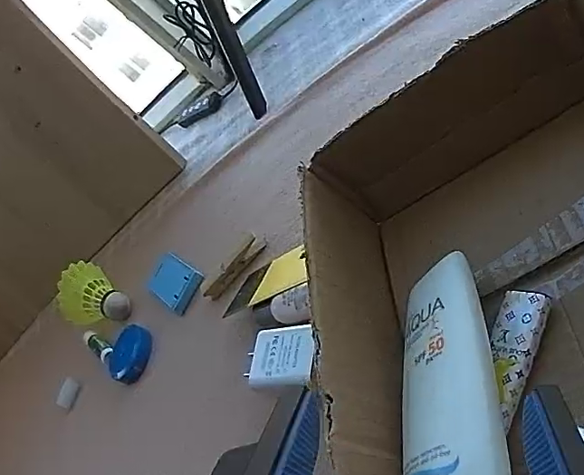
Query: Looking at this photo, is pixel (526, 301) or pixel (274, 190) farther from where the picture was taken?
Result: pixel (274, 190)
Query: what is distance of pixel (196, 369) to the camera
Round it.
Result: 15 in
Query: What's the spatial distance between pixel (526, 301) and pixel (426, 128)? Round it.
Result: 4 in
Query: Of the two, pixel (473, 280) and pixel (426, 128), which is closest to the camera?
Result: pixel (473, 280)
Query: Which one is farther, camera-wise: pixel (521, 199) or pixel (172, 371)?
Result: pixel (172, 371)
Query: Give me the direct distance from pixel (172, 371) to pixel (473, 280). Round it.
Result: 10 in
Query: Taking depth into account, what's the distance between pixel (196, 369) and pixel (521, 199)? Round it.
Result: 10 in
